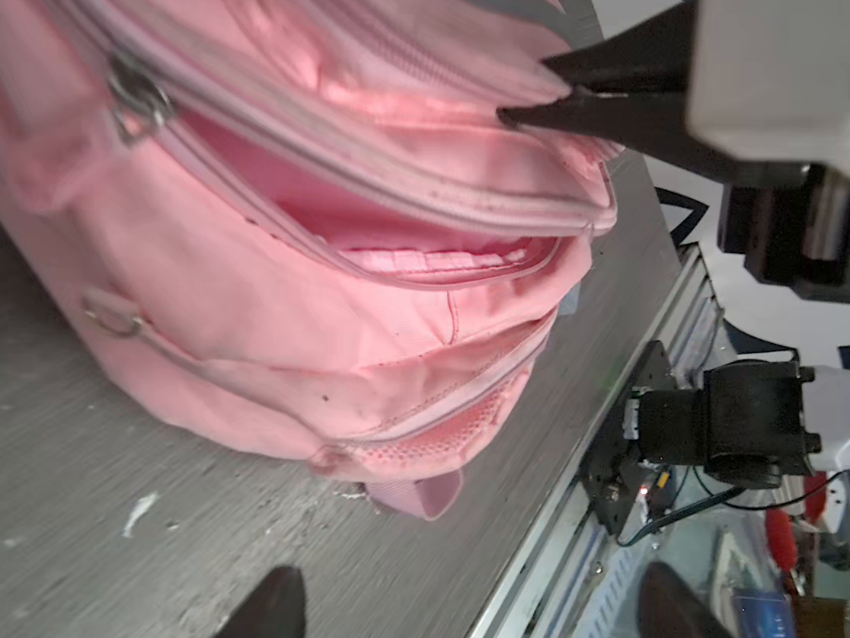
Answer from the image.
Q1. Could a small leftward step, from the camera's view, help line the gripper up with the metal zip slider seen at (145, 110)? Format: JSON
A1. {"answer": "yes"}

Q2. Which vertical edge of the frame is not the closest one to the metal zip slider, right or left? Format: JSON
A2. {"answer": "right"}

